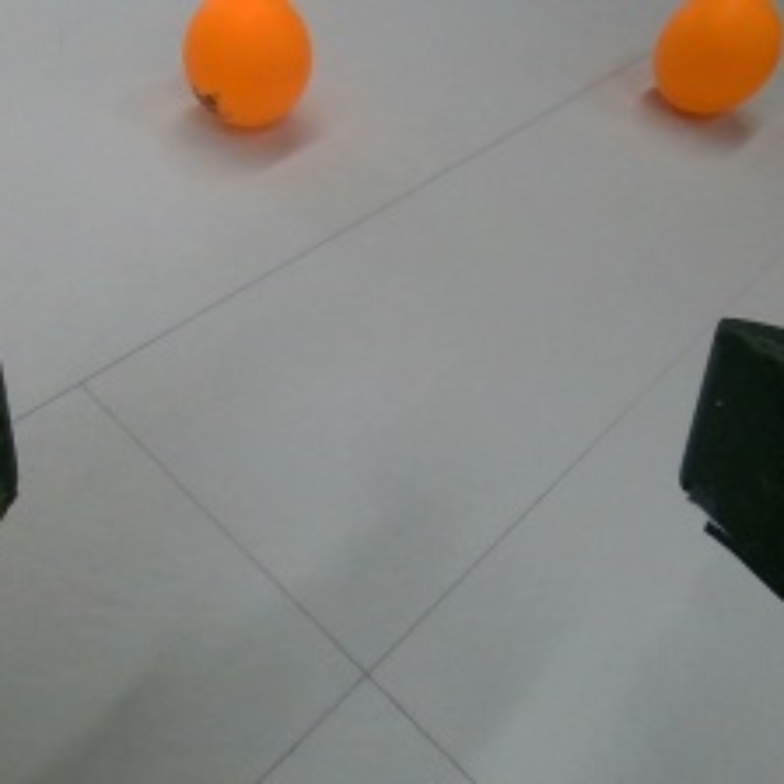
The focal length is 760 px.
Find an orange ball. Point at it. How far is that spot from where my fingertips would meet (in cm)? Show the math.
Where the fingertips would meet: at (333, 387), depth: about 10.8 cm
Orange ball: at (246, 47), depth: about 22.3 cm
Ahead = object depth - fingertip depth = 22.3 - 10.8 = 11.5 cm
Right of the fingertips: about -2.1 cm
Down from the fingertips: about -10.5 cm
Straight-line distance = sqrt(ahead^2 + right^2 + down^2) = sqrt(11.5^2 + (-2.1)^2 + (-10.5)^2) = 15.7 cm
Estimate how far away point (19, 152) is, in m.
0.23
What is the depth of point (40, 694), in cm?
13.3
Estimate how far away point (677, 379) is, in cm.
19.5
